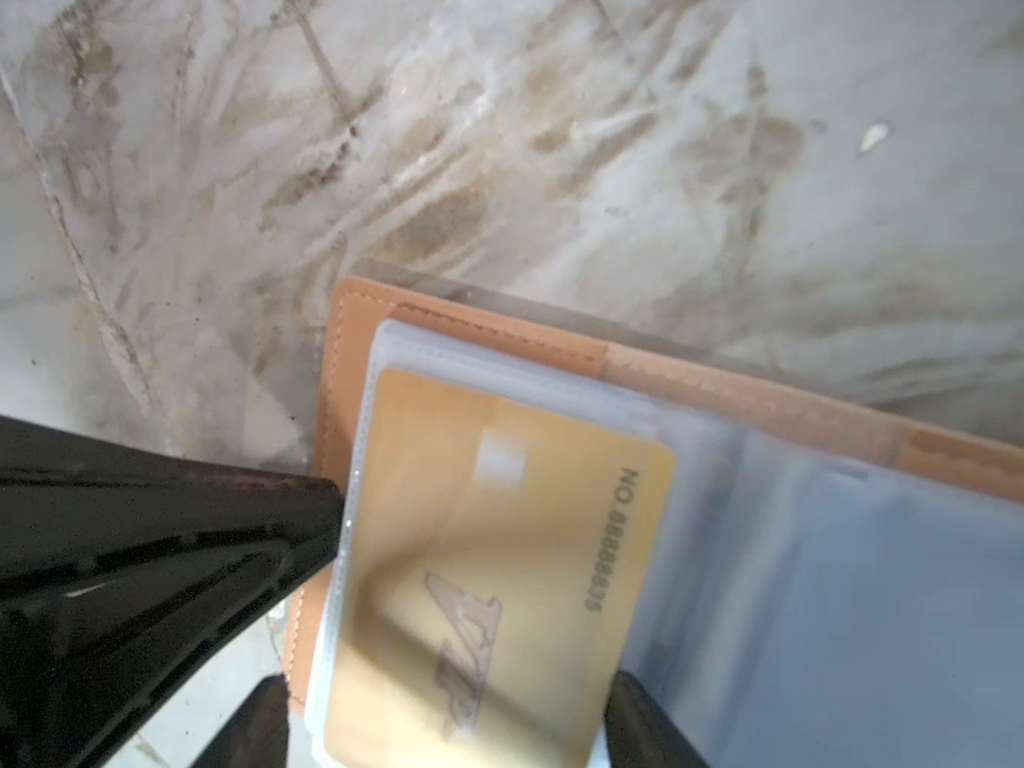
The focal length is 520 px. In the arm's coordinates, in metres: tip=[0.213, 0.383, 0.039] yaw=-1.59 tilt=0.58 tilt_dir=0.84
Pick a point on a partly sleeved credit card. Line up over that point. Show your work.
Partly sleeved credit card: at (485, 588)
Where the gripper would land: (458, 691)
Error right in the image ≈ 0.006 m
Error up in the image ≈ 0.020 m
Image right, in the arm's axes = (cos(yaw), sin(yaw)) = (cos(-1.59), sin(-1.59)) = (-0.019, -1.000)
Image up, in the arm's axes = (-sin(yaw), cos(yaw)) = (1.000, -0.019)
Move = error right · image right + error up · image up = 0.006 · (-0.019, -1.000) + 0.020 · (1.000, -0.019) = (0.020, -0.006) m
Target = tip + move = (0.213, 0.383) + (0.020, -0.006) = (0.233, 0.377) m
Distance to move = √(0.020² + (-0.006)²) = 0.021 m
Lined up before the move (within 0.02 m)? 0.021 ≥ 0.02, so no
